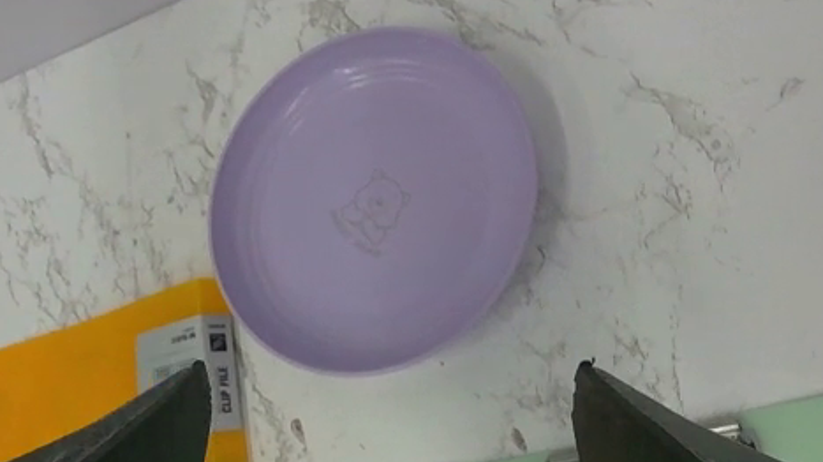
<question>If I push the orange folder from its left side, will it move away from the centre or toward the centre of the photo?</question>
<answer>Toward the centre.</answer>
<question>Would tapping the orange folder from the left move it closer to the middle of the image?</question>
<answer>Yes.</answer>
